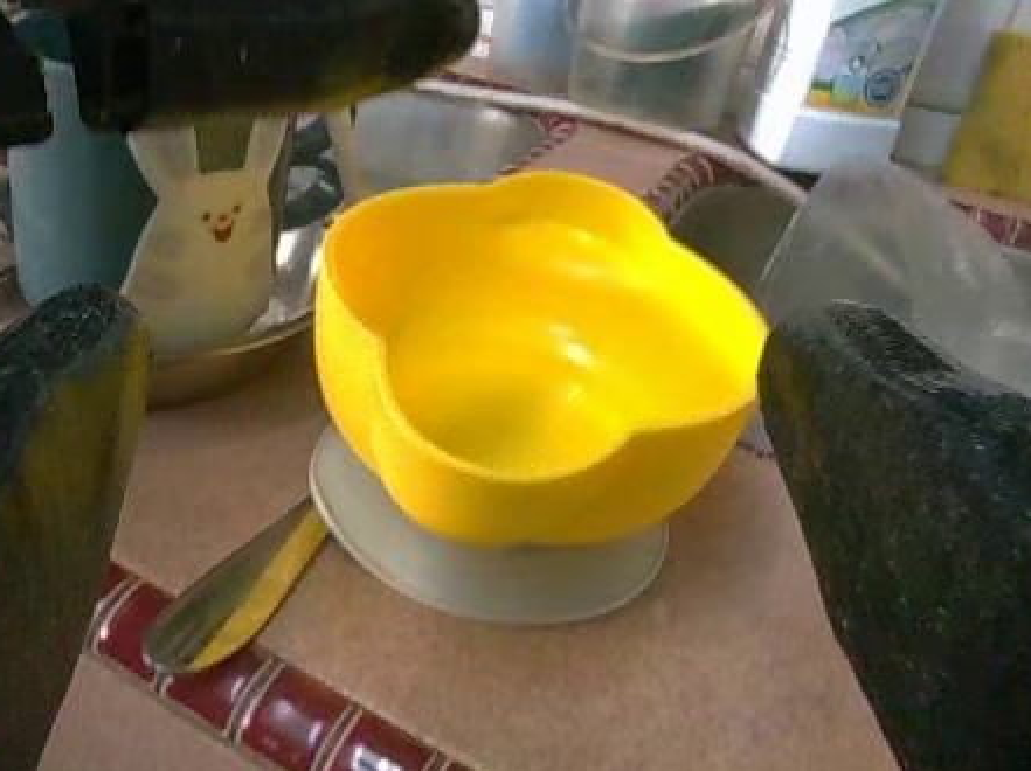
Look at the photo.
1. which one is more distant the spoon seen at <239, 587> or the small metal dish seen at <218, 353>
the small metal dish
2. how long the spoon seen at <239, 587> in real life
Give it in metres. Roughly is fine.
0.05 m
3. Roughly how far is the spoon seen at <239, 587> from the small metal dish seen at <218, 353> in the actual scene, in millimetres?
67 mm
